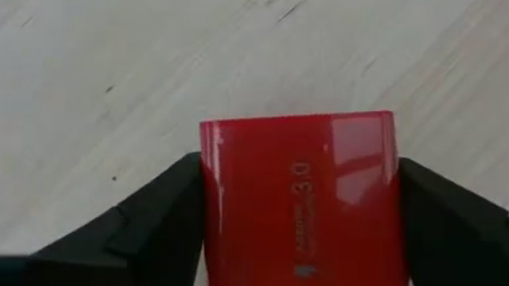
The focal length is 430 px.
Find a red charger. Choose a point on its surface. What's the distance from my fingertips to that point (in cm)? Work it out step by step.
Where the fingertips would meet: pixel (297, 174), depth: about 11.0 cm
Red charger: pixel (304, 248), depth: about 9.1 cm
Forward = object depth - fingertip depth = 9.1 - 11.0 = -1.9 cm
Right of the fingertips: about 0.0 cm
Down from the fingertips: about 1.3 cm
Distance = sqrt(forward^2 + right^2 + down^2) = sqrt((-1.9)^2 + 0.0^2 + 1.3^2) = 2.3 cm
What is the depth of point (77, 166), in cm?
12.1
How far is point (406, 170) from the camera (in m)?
0.096
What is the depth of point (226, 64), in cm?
12.6
